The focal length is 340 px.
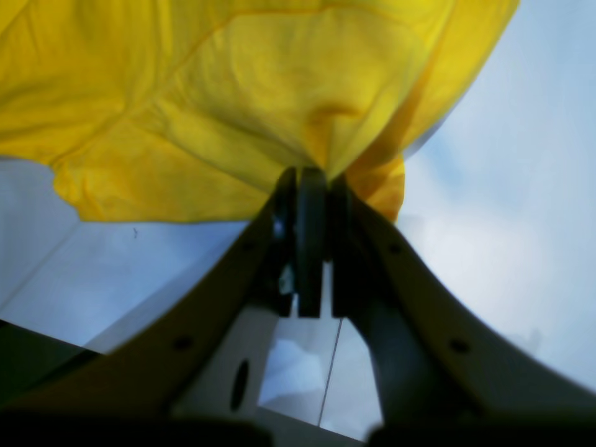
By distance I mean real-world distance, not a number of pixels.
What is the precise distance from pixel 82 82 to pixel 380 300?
0.650ft

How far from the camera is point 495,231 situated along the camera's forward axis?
6.55 inches

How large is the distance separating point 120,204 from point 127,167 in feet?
0.074

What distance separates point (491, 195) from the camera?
0.163 m

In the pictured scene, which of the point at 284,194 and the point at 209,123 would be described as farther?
the point at 209,123

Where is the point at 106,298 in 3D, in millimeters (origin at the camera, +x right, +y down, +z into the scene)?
(-132, 52, 244)

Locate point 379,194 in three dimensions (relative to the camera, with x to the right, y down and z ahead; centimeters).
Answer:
(4.1, -1.5, 17.0)

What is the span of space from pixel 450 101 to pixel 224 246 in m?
0.140

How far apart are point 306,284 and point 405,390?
0.119 feet

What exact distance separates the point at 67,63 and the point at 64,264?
0.135 metres

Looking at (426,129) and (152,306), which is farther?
(152,306)

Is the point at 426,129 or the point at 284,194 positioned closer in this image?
the point at 284,194

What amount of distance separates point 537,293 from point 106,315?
0.271 metres

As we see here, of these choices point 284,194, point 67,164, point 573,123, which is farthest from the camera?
point 67,164

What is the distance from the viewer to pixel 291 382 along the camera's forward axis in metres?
0.217

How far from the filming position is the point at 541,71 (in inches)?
5.76

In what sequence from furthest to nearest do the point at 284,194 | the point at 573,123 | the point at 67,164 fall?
1. the point at 67,164
2. the point at 573,123
3. the point at 284,194

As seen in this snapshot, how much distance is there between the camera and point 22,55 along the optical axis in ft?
0.623

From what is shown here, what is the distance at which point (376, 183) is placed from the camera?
16.6 cm

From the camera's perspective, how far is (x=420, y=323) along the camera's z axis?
61 millimetres

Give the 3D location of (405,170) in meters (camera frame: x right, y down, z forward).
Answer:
(0.055, -0.027, 0.171)

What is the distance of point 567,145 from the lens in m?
0.150

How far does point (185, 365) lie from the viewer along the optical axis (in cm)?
5.4
